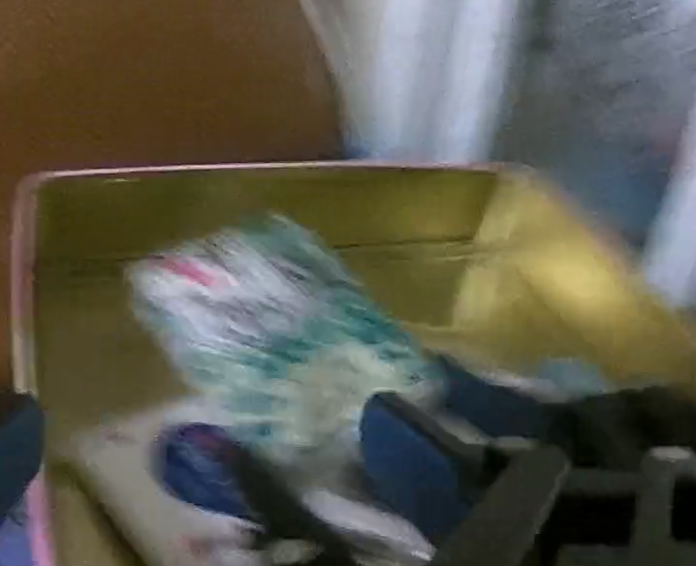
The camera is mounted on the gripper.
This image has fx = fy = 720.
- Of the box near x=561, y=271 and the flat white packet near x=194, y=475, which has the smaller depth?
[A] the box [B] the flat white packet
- B
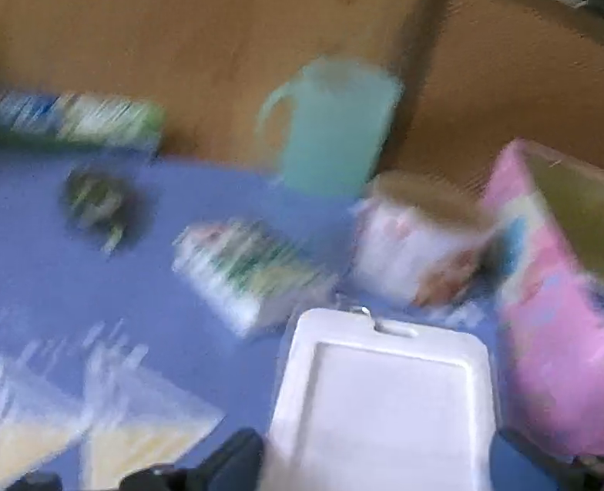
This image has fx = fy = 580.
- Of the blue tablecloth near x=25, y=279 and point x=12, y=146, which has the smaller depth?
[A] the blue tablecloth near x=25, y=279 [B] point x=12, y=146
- A
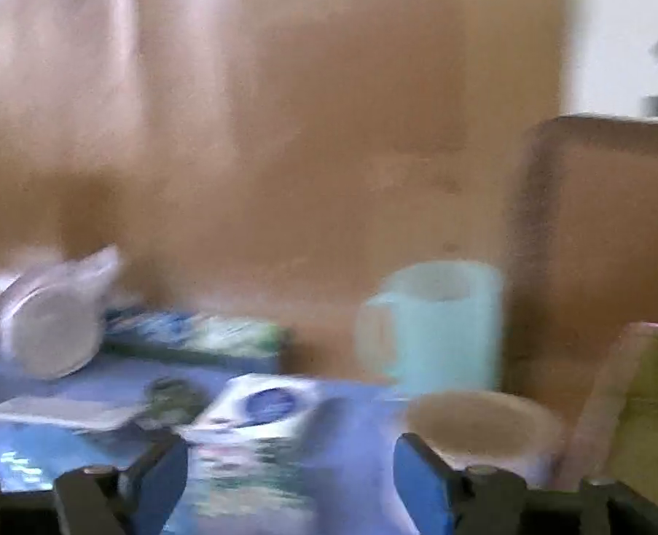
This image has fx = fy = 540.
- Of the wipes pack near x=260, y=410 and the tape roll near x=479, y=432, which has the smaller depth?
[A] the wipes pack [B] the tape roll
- B
